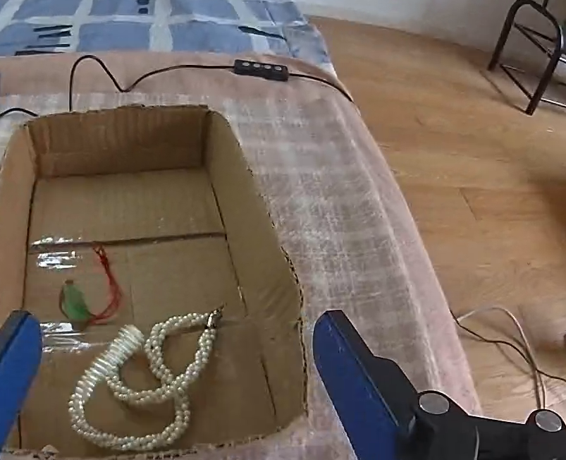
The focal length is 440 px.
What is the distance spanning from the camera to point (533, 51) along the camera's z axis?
175.9cm

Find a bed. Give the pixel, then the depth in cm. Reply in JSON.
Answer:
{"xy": [116, 1], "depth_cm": 66.9}

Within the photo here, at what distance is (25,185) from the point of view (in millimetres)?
295

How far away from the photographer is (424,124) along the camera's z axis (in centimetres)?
119.2

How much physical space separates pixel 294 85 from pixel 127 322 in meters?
0.369

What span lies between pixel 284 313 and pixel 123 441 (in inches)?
4.71

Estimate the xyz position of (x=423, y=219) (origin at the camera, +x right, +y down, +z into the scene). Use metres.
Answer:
(0.310, -0.020, 0.915)

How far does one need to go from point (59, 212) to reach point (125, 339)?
0.129m

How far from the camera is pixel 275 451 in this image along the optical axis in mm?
241

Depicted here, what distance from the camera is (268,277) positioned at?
0.899 ft

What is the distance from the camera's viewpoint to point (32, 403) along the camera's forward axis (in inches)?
8.36

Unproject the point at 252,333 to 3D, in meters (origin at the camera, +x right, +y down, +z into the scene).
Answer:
(-0.018, 0.068, 0.281)

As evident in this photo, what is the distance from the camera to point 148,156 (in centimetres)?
35.5

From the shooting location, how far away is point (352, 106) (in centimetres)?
54.6

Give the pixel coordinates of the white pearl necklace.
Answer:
[141,385]

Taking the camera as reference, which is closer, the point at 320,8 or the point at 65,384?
the point at 65,384

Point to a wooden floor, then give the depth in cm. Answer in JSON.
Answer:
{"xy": [469, 156], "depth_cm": 113.3}

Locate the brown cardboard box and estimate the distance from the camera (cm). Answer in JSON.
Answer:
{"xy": [7, 226], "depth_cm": 24.8}

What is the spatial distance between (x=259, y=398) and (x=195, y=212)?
15.8cm

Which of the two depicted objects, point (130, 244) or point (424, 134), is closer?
point (130, 244)

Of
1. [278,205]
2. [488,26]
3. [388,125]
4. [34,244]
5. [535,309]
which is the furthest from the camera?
[488,26]
